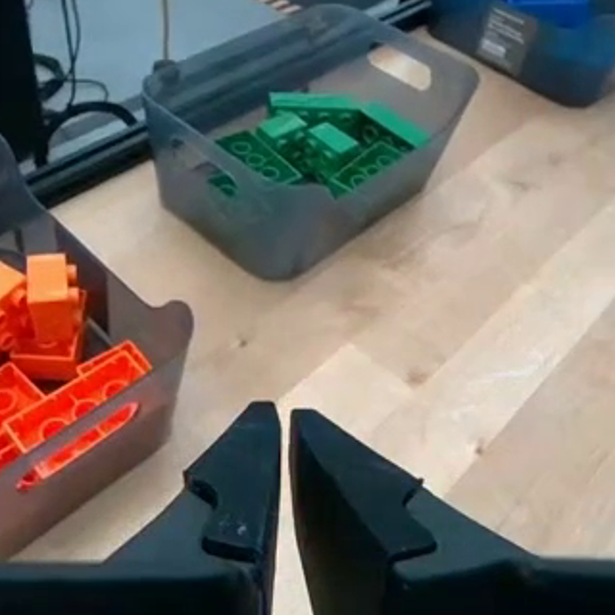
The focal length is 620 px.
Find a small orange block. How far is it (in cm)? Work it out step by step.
Position in the image: (52, 293)
Edges: (54, 254), (54, 341)
Size in pixels = 341 - 254 = 87 px
True size: about 4.3 cm
Depth = focal length * true size / size in pixels = 620 * 4.3 / 87 = 30.6 cm
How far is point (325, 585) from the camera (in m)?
0.081
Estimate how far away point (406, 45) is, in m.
0.422
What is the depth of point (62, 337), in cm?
31.5
